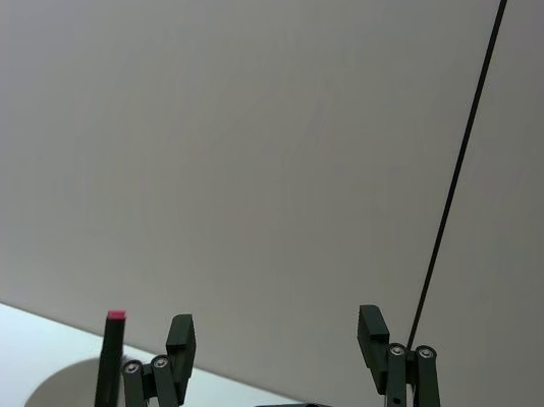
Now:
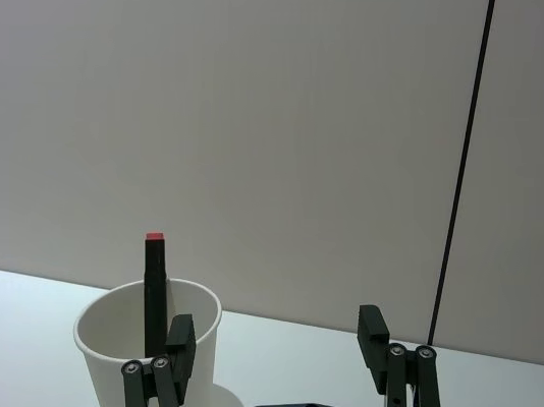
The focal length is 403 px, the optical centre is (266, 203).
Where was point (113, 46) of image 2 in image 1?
[107, 103]
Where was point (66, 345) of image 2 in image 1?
[25, 392]
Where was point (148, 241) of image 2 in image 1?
[109, 320]
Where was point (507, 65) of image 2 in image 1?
[483, 184]
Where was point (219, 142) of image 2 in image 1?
[200, 209]
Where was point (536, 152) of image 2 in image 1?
[504, 268]
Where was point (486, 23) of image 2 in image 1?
[465, 142]
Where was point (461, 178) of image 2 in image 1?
[430, 281]
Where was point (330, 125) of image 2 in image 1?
[308, 211]
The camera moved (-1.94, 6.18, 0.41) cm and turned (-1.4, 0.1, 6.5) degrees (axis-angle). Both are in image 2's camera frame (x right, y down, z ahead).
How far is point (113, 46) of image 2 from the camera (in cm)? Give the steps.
Same point in image 1: (107, 103)
Lens distortion: small
Corrected for the turn = (107, 103) rotated by (1.4, -0.1, -6.5) degrees = (94, 111)
Disparity in y = 111 - 46 = 65 px
Pixels from centre = 111 - 203 = -92 px
Depth = (focal length × move down - pixels from centre × move ahead) / disparity = (403 × 6.18 - (-92) × 0.41) / 65 = (2490.54 - (-37.72)) / 65 = 2528.26 / 65 = 38.9 cm
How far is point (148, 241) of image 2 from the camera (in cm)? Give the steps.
Same point in image 1: (109, 320)
Lens distortion: small
Corrected for the turn = (109, 320) rotated by (1.4, -0.1, -6.5) degrees = (123, 326)
Disparity in y = 326 - 241 = 85 px
Pixels from centre = 326 - 203 = 123 px
Depth = (focal length × move down - pixels from centre × move ahead) / disparity = (403 × 6.18 - 123 × 0.41) / 85 = (2490.54 - 50.43) / 85 = 2440.11 / 85 = 28.7 cm
